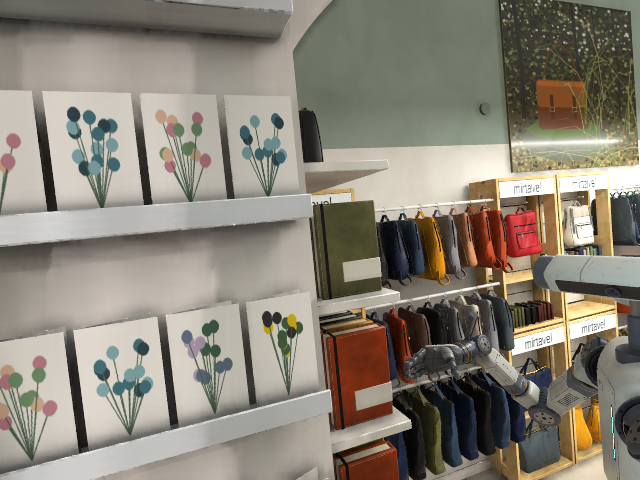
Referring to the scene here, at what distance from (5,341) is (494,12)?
3.04 m

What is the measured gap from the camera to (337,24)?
2138 millimetres

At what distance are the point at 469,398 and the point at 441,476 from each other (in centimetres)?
74.3

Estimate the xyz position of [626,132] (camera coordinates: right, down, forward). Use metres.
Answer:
(2.381, -0.835, 2.954)

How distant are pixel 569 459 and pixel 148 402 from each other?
2.97 m

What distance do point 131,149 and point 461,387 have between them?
2.27 meters

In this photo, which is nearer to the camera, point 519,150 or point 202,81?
point 202,81

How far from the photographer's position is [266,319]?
1.986 ft

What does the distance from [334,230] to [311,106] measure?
1479 millimetres

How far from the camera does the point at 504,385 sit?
1.09 metres

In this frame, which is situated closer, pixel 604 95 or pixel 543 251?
pixel 543 251

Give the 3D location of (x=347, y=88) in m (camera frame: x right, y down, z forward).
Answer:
(0.156, -0.862, 2.163)

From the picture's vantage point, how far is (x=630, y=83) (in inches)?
116.67

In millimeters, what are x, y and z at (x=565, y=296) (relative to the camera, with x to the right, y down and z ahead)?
(1575, 363, 2440)

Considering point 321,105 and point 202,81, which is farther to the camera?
point 321,105

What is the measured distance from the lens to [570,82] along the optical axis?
274.0 cm

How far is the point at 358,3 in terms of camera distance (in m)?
2.18

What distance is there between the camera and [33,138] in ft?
1.63

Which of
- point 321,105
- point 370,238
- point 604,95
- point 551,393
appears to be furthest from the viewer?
point 604,95

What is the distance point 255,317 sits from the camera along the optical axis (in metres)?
0.60

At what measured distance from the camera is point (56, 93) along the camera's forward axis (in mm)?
505

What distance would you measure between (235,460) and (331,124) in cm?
181.2

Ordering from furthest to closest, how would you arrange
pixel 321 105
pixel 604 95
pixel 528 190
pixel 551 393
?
pixel 604 95 → pixel 528 190 → pixel 321 105 → pixel 551 393
